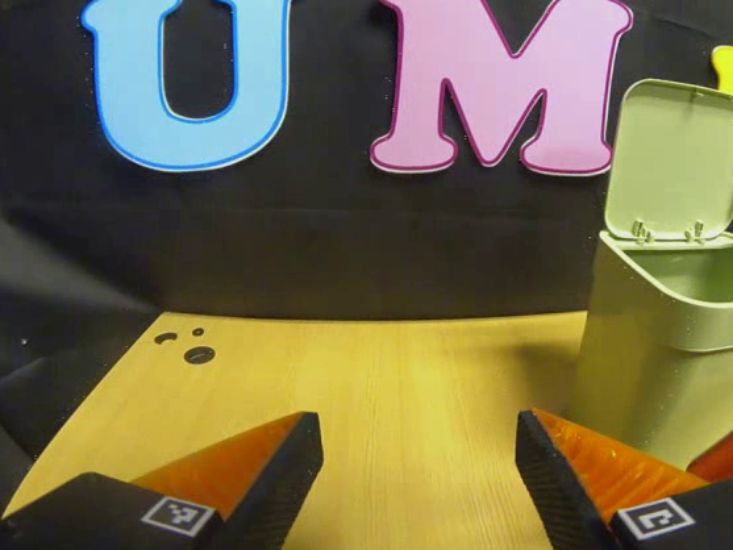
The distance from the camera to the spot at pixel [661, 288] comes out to ten inches.
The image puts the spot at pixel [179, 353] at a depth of twenty-five inches.
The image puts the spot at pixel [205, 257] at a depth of twenty-four inches.
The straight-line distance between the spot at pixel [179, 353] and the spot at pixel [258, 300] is seven inches.
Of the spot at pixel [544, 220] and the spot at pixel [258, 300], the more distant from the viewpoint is the spot at pixel [258, 300].
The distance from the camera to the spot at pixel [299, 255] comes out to twenty-four inches.
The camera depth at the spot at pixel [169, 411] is twenty inches.
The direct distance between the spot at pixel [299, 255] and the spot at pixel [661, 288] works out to nineteen inches.
